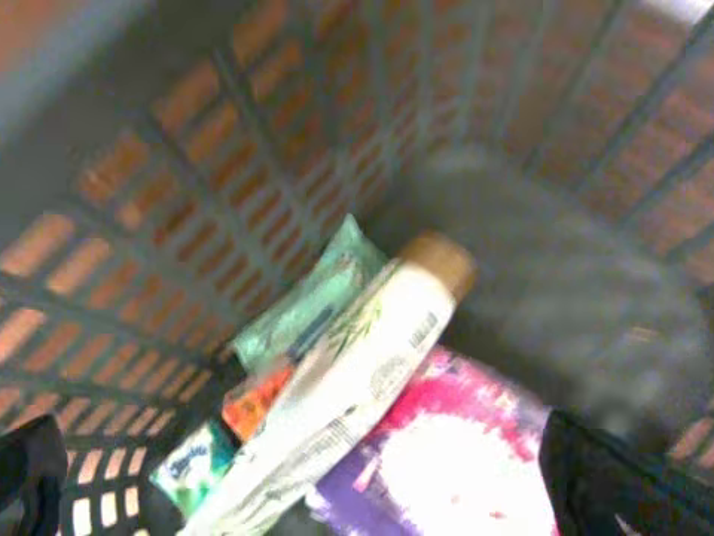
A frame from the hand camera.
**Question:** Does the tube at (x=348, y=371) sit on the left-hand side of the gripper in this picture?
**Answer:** No

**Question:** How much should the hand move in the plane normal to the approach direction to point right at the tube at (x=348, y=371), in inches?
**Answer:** Right 0.9 inches, down 3.5 inches

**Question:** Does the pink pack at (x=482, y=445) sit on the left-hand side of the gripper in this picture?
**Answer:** No

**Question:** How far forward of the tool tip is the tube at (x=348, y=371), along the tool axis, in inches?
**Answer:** Around 5.3 inches

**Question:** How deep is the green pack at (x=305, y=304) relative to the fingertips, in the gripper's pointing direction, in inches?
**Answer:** Around 7.8 inches

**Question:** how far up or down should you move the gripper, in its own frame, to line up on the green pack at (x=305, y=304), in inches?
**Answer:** Down 3.3 inches

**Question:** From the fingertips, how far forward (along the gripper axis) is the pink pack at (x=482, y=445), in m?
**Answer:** Around 0.123 meters

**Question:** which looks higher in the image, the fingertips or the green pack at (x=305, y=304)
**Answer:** The green pack at (x=305, y=304)

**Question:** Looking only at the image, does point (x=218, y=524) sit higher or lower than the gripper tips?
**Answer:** Lower

